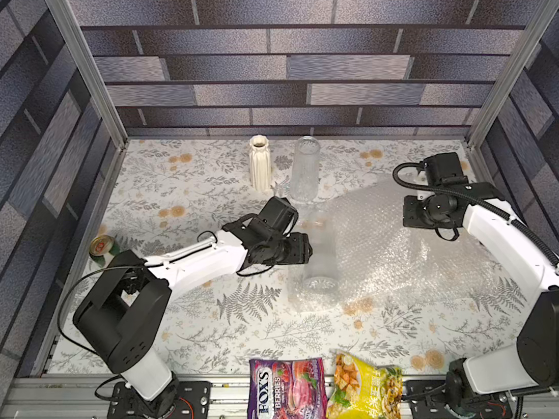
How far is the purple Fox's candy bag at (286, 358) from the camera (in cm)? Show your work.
Edge pixels: (249, 359), (323, 357)
Real size: about 15.8 cm
Size in pixels = sqrt((323 - 249)^2 + (359 - 357)^2) = 74 px
Focal length: about 370 px
Distance from the camera = focal length * real size / size in pixels = 370 * 15.8 / 74 = 79.0 cm
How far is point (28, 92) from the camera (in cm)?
81.8
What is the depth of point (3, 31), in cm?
74.0
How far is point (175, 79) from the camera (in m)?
1.098
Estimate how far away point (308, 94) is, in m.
1.154
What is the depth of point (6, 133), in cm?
75.0
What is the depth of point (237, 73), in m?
1.093
